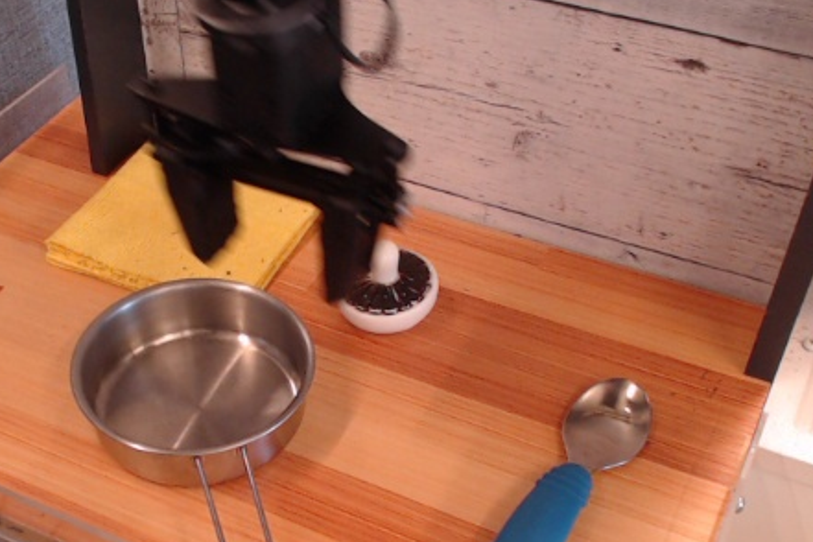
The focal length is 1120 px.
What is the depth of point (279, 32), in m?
0.342
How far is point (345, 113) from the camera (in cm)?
38.5
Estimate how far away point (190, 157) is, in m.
0.401
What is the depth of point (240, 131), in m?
0.380
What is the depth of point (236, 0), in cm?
34.4
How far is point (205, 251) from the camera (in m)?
0.433
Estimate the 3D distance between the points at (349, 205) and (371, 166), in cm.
1.7
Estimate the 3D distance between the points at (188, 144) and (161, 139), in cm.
1.0
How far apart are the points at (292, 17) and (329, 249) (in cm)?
8.5
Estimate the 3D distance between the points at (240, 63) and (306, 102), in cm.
2.8
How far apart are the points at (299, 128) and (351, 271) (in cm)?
5.5
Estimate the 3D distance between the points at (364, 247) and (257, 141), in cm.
6.5
